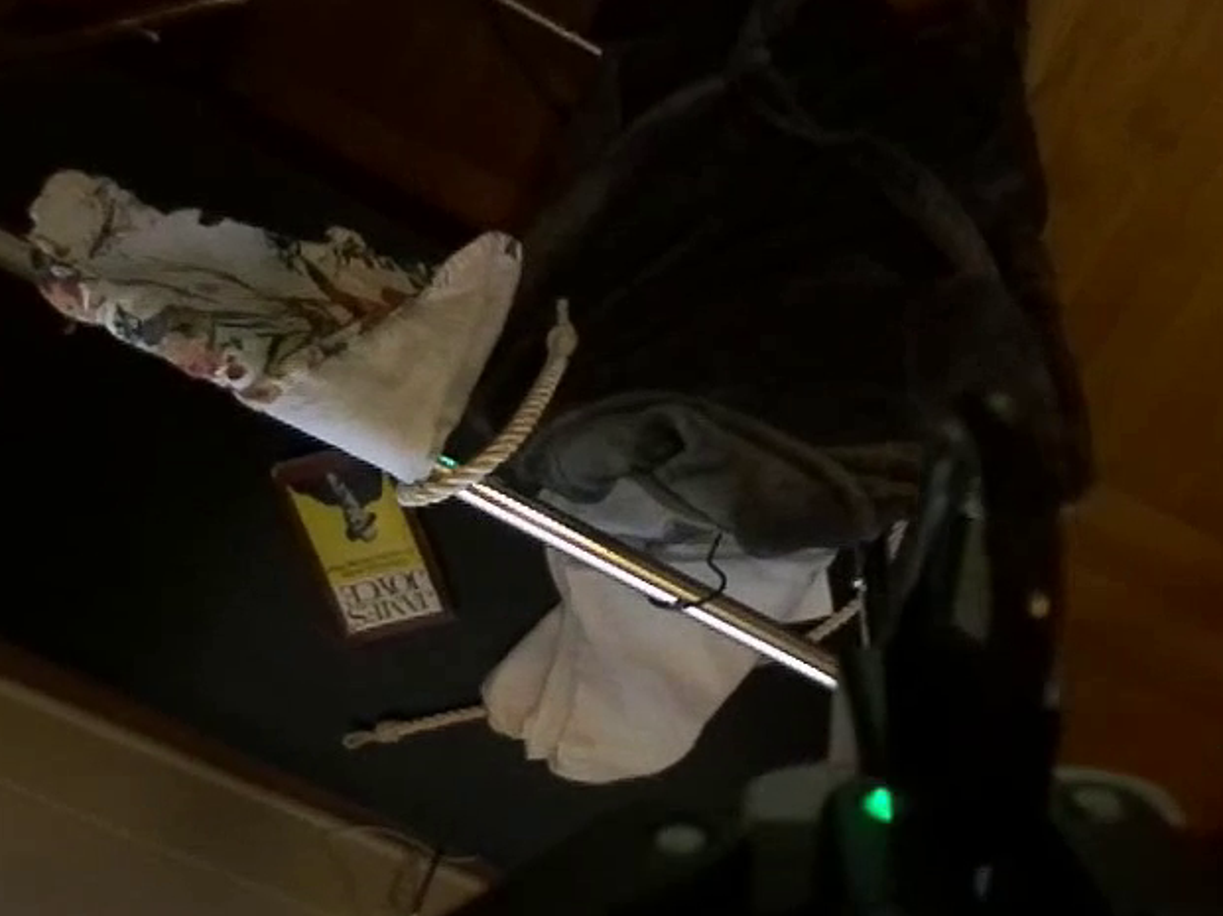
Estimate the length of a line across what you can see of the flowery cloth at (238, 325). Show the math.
Actual size ≈ 25.7 cm
Opposite edges: (46, 297), (485, 362)
Size in pixels = √((485 - 46)² + (362 - 297)²) = 444 px
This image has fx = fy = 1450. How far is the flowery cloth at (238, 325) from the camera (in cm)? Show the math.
Distance from the camera = focal length × actual size / size in pixels = 1450 × 25.7 / 444 = 83.9 cm
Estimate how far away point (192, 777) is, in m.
1.939
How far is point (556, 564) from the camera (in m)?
1.267
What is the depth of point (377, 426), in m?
0.816
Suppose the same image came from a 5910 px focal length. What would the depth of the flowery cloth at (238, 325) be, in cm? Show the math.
Distance from the camera = focal length × actual size / size in pixels = 5910 × 25.7 / 444 = 342.1 cm
